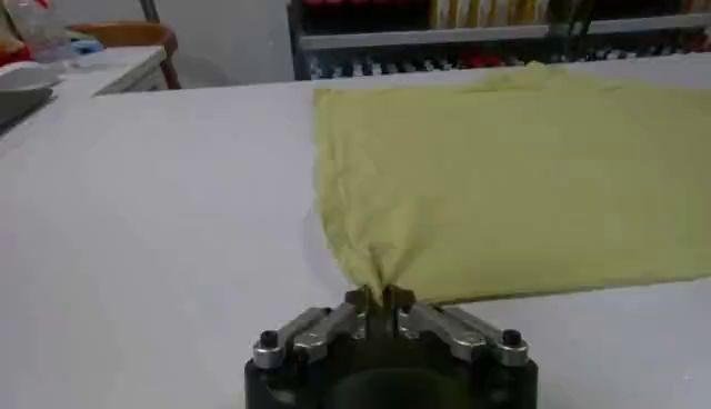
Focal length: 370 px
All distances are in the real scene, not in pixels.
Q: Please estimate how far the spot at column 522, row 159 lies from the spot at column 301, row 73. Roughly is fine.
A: 1.00m
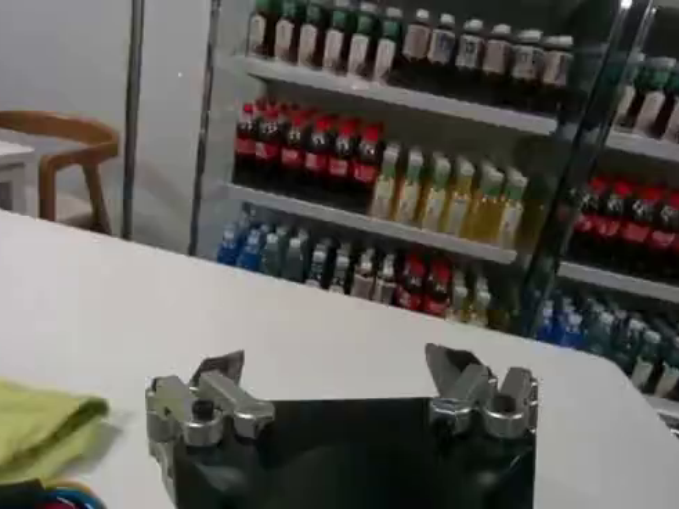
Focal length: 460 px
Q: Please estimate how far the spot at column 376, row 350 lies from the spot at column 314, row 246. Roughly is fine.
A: 1.00m
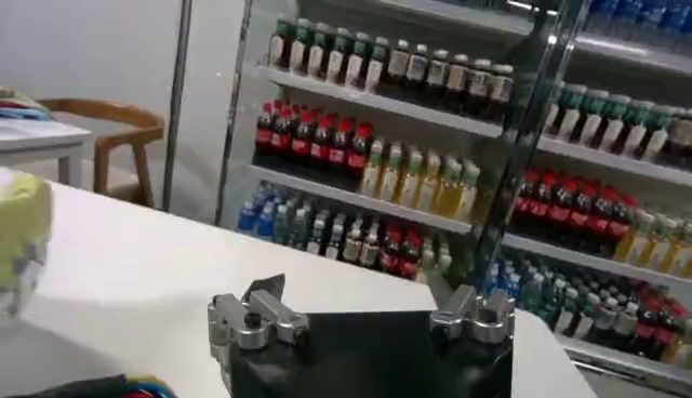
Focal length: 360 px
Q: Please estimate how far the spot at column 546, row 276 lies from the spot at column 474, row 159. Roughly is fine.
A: 0.53m
